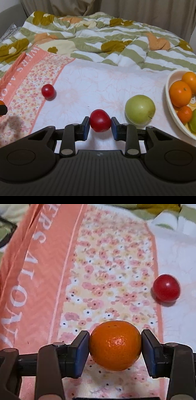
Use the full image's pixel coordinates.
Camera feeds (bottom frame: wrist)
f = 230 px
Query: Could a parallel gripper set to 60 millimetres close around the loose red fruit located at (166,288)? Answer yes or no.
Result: yes
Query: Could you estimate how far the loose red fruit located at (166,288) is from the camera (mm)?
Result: The camera is 246 millimetres from the loose red fruit located at (166,288).
